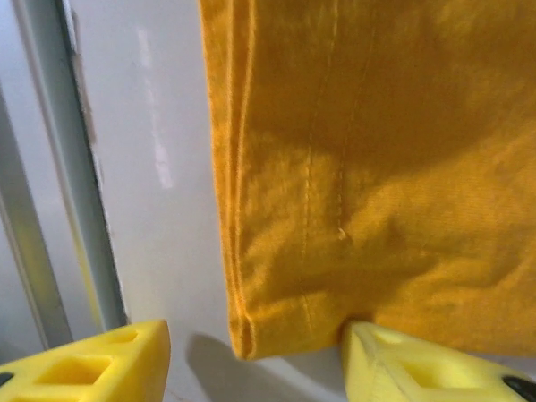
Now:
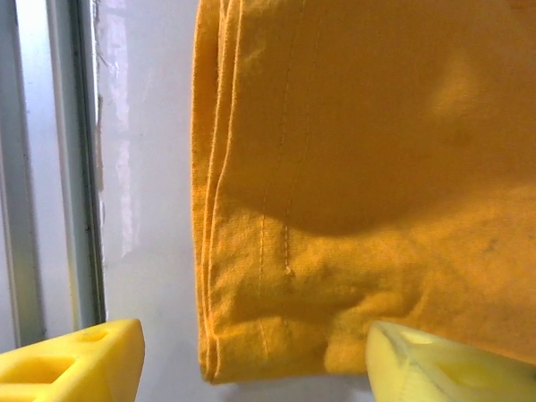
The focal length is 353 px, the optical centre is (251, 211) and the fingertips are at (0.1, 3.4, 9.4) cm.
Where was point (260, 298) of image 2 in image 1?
[304, 267]
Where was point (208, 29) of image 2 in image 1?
out of view
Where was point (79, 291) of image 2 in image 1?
[89, 260]
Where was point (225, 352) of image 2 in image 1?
[262, 333]
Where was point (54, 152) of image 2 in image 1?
[30, 94]
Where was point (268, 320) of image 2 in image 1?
[312, 293]
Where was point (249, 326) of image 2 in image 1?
[289, 301]
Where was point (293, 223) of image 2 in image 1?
[351, 168]
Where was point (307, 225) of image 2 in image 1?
[370, 170]
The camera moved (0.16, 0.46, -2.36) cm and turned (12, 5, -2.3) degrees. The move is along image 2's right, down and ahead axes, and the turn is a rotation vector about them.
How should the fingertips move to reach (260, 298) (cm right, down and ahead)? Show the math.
In image 1: (304, 267)
Lens distortion: small
With the camera's turn undone = (304, 267) rotated by (-12, -5, 2.3) degrees = (271, 347)
Shift in y = 347 - 298 = 49 px
Pixels from centre = 347 - 211 = 136 px
Depth = (focal length × move down - pixels from centre × move ahead) / shift = (353 × 0.46 - 136 × (-2.36)) / 49 = (162.38 - (-320.96)) / 49 = 483.34 / 49 = 9.9 cm
Right of the camera = (x - centre x) × depth / focal length = (260 - 251) × 9.9 / 353 = 0.3 cm
Down from the camera = (y - centre y) × depth / focal length = (298 - 211) × 9.9 / 353 = 2.4 cm
From the fingertips = (right, down, depth) - fingertips = (0.3, 2.4, 9.9) - (0.1, 3.4, 9.4) = (0.2, -1.0, 0.5) cm
Between the fingers? maybe
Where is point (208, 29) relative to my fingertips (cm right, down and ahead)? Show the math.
In image 1: out of view, so can't triangulate
Depth ≈ 9.2 cm
Right of the camera = (x - centre x) × depth / focal length = (208 - 251) × 9.2 / 353 = -1.1 cm
Down from the camera = (y - centre y) × depth / focal length = (29 - 211) × 9.2 / 353 = -4.7 cm
From the fingertips = (right, down, depth) - fingertips = (-1.1, -4.7, 9.2) - (0.1, 3.4, 9.4) = (-1.2, -8.1, -0.2) cm
Between the fingers? no
